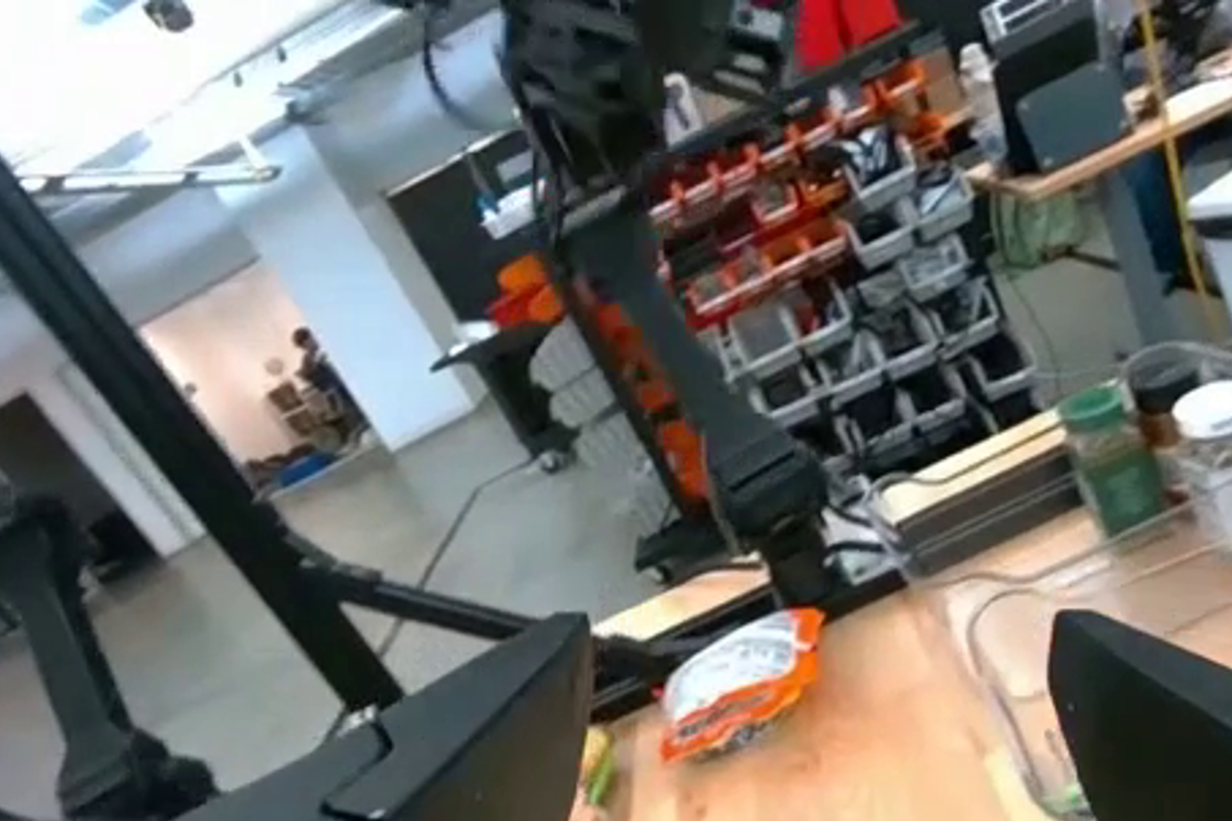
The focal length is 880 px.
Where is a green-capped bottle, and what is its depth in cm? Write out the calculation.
Pixel: (1108, 455)
Opposite edges: (1078, 392), (1144, 524)
Span in pixels = √((1144 - 1078)² + (524 - 392)²) = 148 px
Real span ≈ 9.9 cm
Depth = focal length · real span / span in pixels = 880 · 9.9 / 148 = 58.9 cm
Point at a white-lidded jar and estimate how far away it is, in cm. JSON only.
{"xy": [1230, 455], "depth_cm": 50.8}
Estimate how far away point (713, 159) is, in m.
2.19
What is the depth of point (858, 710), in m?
0.61
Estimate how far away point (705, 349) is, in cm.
69.8
